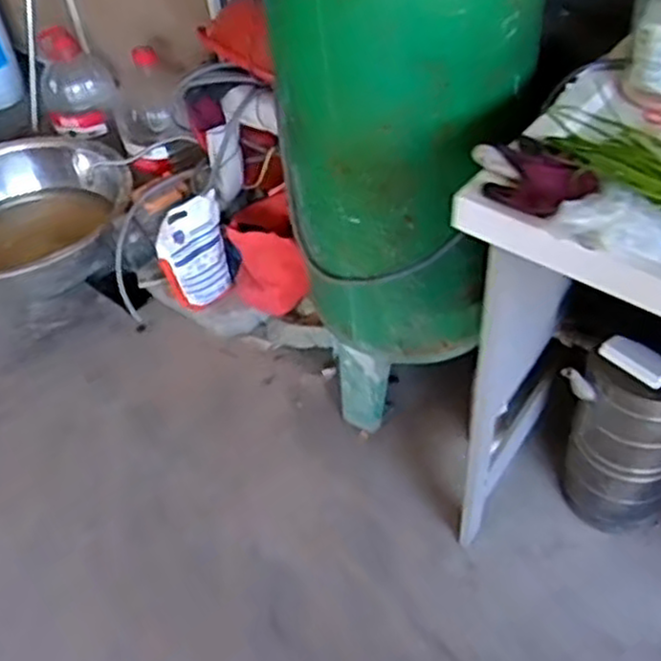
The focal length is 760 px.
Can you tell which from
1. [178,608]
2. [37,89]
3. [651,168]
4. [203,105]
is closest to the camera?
[651,168]

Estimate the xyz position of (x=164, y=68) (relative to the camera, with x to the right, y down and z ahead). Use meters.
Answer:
(-0.502, -0.790, 2.259)

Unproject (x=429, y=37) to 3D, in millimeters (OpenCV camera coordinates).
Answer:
(146, -436, 1089)

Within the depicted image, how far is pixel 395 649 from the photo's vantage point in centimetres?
146.9

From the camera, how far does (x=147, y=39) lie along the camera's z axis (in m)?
2.279

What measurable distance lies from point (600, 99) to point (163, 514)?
123.0 centimetres

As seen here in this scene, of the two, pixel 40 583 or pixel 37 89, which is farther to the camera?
pixel 37 89

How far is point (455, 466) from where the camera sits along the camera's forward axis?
171.6cm

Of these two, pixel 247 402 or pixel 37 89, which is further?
pixel 37 89

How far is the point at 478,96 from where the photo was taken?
1179 millimetres

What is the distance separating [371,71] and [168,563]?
107.0 cm

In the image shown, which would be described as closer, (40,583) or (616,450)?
(616,450)

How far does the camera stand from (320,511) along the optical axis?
166.9cm

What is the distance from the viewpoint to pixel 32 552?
178.9 cm

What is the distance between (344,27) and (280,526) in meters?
1.020

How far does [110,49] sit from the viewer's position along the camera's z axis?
8.013 ft

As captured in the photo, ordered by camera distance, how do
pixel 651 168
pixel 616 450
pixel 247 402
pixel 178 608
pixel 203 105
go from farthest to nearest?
pixel 247 402
pixel 203 105
pixel 178 608
pixel 616 450
pixel 651 168

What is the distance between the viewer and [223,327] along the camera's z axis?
2.070 metres

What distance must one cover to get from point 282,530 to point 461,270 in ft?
2.157

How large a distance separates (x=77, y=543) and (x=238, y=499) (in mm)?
388

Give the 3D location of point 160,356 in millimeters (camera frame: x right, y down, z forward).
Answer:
(-454, 65, 2090)

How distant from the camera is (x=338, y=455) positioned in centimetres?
175.5

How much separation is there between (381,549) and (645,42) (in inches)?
43.46
